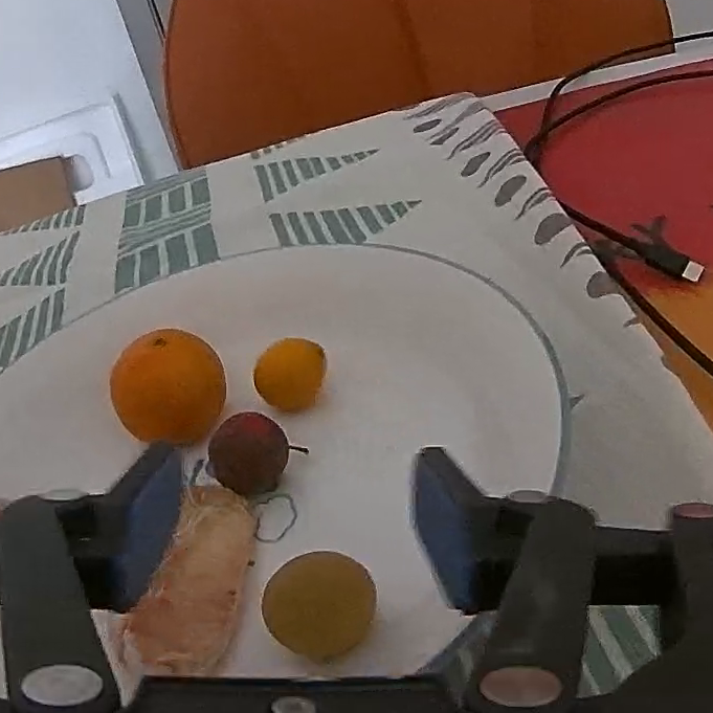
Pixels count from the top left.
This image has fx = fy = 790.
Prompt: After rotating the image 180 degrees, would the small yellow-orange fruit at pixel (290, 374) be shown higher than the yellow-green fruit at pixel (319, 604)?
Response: no

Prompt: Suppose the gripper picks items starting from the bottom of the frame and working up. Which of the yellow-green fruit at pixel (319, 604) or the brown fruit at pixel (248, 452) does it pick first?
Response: the yellow-green fruit

